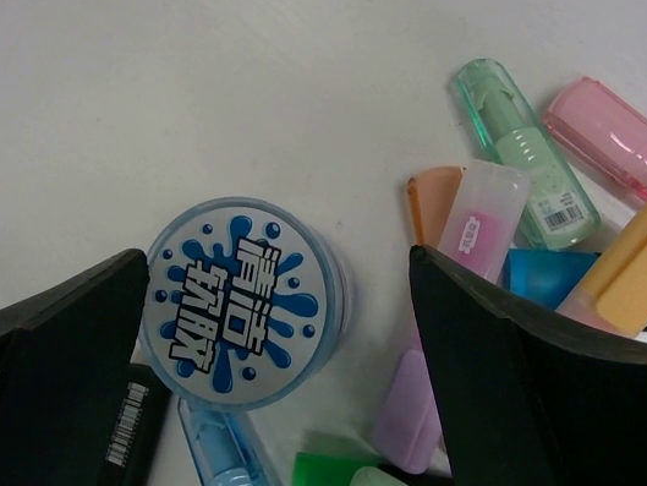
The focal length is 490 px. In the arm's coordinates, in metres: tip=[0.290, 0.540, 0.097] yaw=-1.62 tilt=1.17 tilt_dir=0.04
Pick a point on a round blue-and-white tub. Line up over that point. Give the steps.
Round blue-and-white tub: pixel (244, 300)
Going straight down, the gripper lands at: (277, 258)
Offset right in the picture ≈ -0.009 m
Offset up in the picture ≈ -0.012 m
Picture right, in the arm's axes = (cos(yaw), sin(yaw)) = (cos(-1.62), sin(-1.62)) = (-0.049, -0.999)
Picture up, in the arm's axes = (-sin(yaw), cos(yaw)) = (0.999, -0.049)
Move = offset right × picture right + offset up × picture up = -0.009 × (-0.049, -0.999) + (-0.012) × (0.999, -0.049) = (-0.012, 0.010) m
Goal = tip + move = (0.290, 0.540) + (-0.012, 0.010) = (0.278, 0.550) m
Distance to move = √((-0.012)² + 0.010²) = 0.016 m
Lined up already (within 0.02 m)? 0.016 < 0.02, so yes
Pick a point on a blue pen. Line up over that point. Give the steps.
Blue pen: pixel (221, 443)
Going straight down, the gripper lands at: (277, 258)
Offset right in the picture ≈ -0.038 m
Offset up in the picture ≈ -0.065 m
Picture right, in the arm's axes = (cos(yaw), sin(yaw)) = (cos(-1.62), sin(-1.62)) = (-0.049, -0.999)
Picture up, in the arm's axes = (-sin(yaw), cos(yaw)) = (0.999, -0.049)
Move = offset right × picture right + offset up × picture up = -0.038 × (-0.049, -0.999) + (-0.065) × (0.999, -0.049) = (-0.063, 0.041) m
Goal = tip + move = (0.290, 0.540) + (-0.063, 0.041) = (0.227, 0.581) m
Distance to move = √((-0.063)² + 0.041²) = 0.075 m
Lined up already (within 0.02 m)? 0.075 ≥ 0.02, so no
